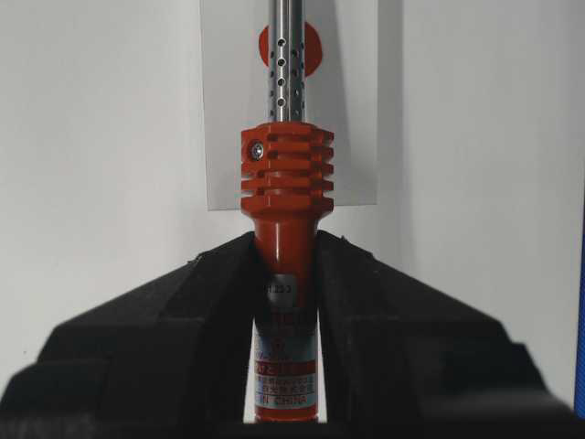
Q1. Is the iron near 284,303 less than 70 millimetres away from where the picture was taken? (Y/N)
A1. N

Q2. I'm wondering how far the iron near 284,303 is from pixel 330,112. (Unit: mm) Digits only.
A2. 70

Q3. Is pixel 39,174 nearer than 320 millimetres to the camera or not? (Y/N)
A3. Y

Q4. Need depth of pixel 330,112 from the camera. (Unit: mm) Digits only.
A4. 187

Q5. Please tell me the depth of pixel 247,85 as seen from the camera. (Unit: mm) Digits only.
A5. 182

